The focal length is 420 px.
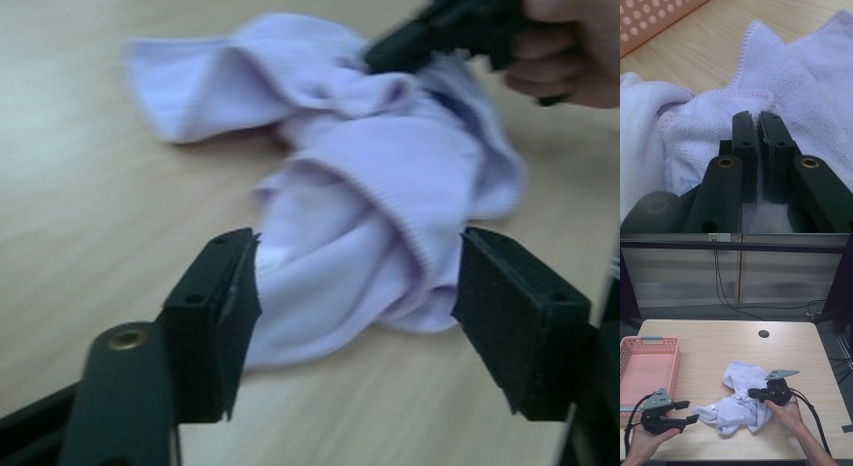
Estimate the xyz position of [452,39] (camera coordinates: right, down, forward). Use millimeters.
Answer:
(80, -108, 234)

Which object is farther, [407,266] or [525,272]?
[407,266]

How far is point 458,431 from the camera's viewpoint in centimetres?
18.4

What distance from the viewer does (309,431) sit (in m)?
0.174

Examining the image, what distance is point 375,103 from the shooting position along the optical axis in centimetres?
22.8

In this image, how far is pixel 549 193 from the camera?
30.6 centimetres

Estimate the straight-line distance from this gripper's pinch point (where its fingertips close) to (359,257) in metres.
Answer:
0.076

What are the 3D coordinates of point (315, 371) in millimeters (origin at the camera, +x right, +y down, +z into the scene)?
(2, 63, 191)

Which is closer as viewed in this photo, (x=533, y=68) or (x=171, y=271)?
(x=171, y=271)

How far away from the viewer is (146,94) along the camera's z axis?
30.1 cm

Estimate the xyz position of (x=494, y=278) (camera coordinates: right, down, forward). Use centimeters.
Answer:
(3.6, 0.9, 8.2)

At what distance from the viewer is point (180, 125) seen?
0.898 ft

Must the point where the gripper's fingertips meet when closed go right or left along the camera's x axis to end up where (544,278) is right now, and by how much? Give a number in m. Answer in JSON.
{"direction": "right", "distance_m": 0.031}

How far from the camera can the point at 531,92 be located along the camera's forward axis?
0.276 m

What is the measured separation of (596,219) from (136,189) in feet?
1.009

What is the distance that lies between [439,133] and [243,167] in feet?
0.398

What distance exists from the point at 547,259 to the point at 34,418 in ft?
0.906

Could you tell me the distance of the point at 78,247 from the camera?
0.212m

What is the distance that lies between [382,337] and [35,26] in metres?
0.353

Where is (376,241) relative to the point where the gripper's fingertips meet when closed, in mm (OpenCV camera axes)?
(19, -4, 77)

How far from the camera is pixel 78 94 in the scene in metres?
0.288

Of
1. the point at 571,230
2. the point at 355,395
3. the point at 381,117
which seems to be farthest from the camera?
the point at 571,230

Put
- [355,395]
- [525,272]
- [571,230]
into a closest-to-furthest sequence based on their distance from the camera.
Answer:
[525,272] → [355,395] → [571,230]

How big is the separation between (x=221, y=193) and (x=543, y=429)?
20.6cm

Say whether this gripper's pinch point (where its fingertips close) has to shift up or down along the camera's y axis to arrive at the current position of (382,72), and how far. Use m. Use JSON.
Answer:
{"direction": "up", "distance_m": 0.101}

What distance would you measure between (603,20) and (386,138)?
5.42 inches

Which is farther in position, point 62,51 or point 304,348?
point 62,51
